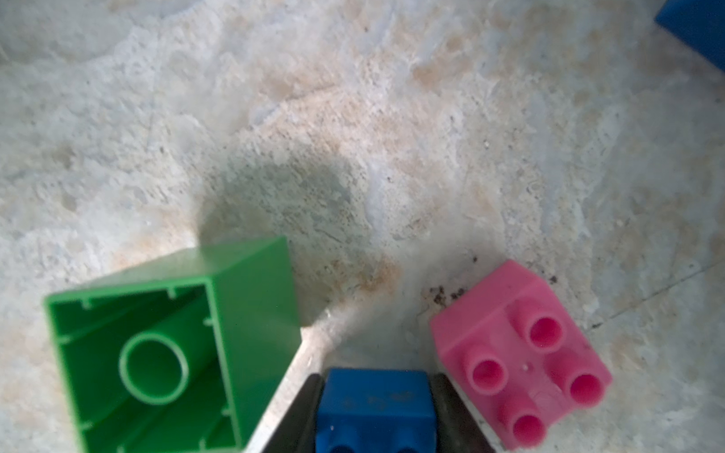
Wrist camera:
Input: Give me the range from the camera to the point at 601,43. Answer in a sentence.
Output: The camera is 3.2 inches from the point at 601,43.
Input: Give me the depth of the point at 528,158. Tell me briefly.
Output: Approximately 3.4 inches.
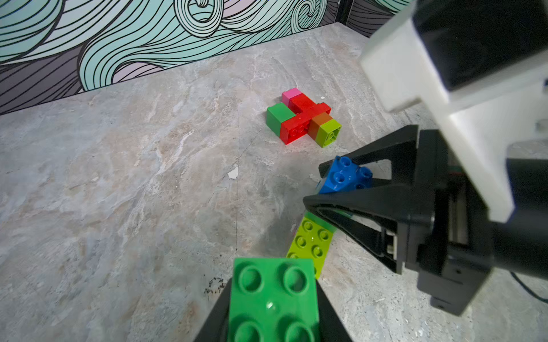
Input: Give me the range from the camera to the point at 278,113. Answer in a sentence.
Output: The camera is 12.6 inches from the point at 278,113.
Input: Give me the depth of the point at 338,67. Tell me briefly.
Output: Approximately 18.6 inches.
